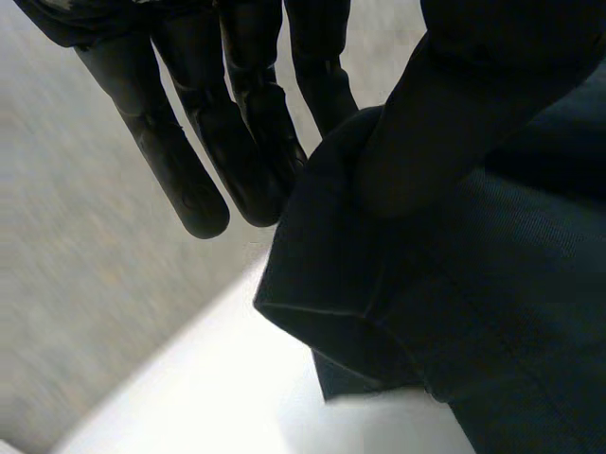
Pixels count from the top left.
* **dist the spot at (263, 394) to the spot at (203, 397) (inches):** 4.1
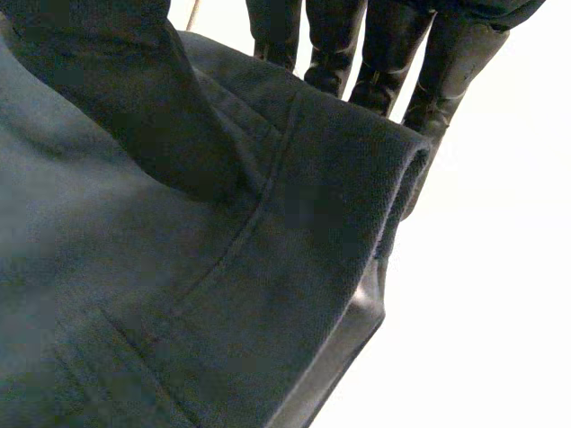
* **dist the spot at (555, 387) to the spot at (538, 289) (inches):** 5.7
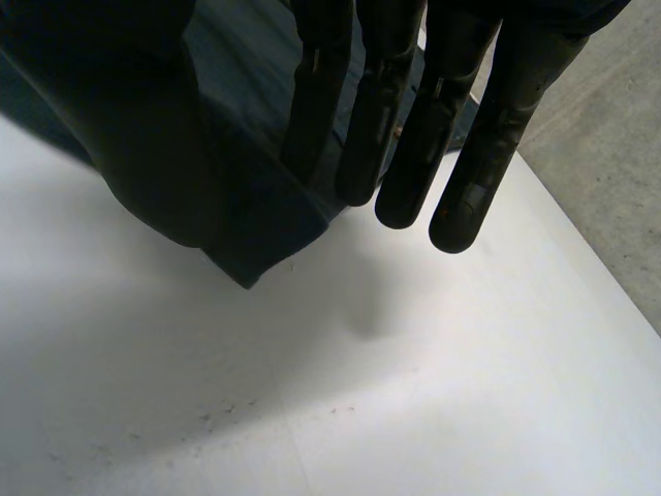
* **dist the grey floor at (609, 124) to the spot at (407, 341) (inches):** 20.6
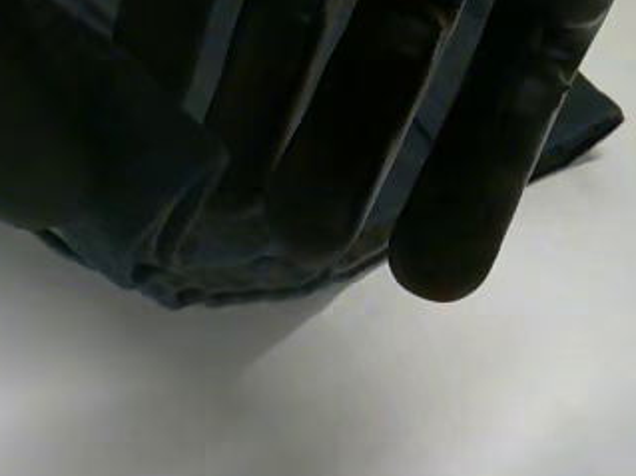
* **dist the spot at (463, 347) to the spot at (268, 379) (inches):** 3.3
